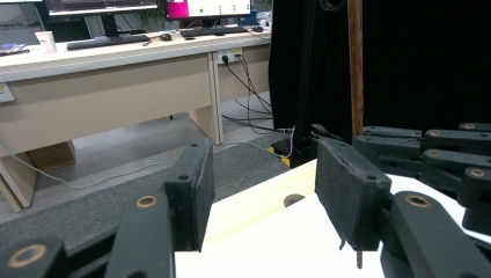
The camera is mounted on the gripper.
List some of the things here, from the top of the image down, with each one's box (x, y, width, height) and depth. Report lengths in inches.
wooden pole: [347, 0, 17, 136], 5.7 in
black keyboard: [181, 27, 67, 11], 64.8 in
beige office desk: [0, 31, 270, 180], 48.4 in
white paper cup: [35, 31, 22, 22], 49.8 in
black keyboard: [67, 35, 82, 16], 59.6 in
cardboard box: [28, 141, 48, 30], 64.9 in
beige office desk: [176, 160, 288, 118], 16.0 in

